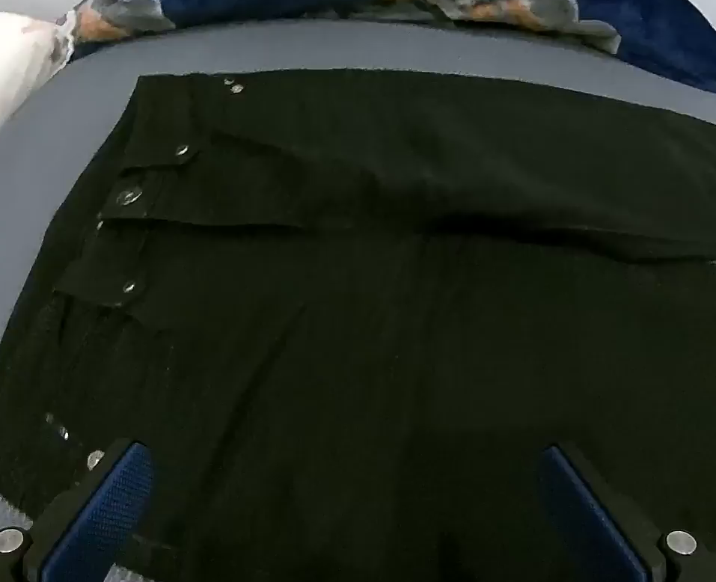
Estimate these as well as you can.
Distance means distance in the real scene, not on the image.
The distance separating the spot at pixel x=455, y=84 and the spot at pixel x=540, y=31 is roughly 21.2 centimetres.
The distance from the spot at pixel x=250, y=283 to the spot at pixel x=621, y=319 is 19.3 centimetres.
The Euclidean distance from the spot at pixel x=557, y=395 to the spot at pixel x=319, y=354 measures 10.9 centimetres.
